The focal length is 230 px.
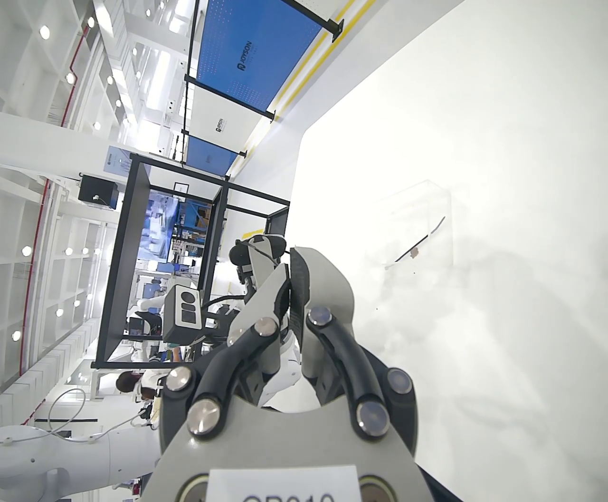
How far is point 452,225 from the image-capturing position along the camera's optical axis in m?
0.266

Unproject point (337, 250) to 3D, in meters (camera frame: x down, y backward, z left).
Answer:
(0.017, -0.453, -0.075)

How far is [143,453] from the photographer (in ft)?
1.260

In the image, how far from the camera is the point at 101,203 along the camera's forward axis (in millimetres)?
3758

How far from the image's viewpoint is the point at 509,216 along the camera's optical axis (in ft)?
0.708

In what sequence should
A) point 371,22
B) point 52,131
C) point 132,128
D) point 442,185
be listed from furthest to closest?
point 132,128 > point 52,131 > point 371,22 > point 442,185

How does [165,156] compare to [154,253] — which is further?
[165,156]

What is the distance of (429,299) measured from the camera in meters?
0.273

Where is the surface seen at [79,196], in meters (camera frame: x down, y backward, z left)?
(-0.732, -3.446, 3.479)

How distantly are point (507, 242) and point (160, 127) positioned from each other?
18.543ft

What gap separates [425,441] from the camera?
239 mm

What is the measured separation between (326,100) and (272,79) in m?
1.185

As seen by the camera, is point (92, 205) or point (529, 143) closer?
point (529, 143)

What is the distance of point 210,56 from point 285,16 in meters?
1.033

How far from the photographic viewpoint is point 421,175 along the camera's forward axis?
0.318m

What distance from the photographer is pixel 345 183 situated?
1.560ft

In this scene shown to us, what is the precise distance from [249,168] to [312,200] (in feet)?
12.165

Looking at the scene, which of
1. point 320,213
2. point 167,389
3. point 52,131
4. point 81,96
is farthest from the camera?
point 81,96

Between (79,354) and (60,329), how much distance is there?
0.553 meters

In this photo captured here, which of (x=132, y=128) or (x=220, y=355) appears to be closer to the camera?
(x=220, y=355)

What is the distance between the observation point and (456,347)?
0.774ft

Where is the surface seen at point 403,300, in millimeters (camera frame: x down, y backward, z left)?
(78, -304, -140)

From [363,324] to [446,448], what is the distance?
0.170m
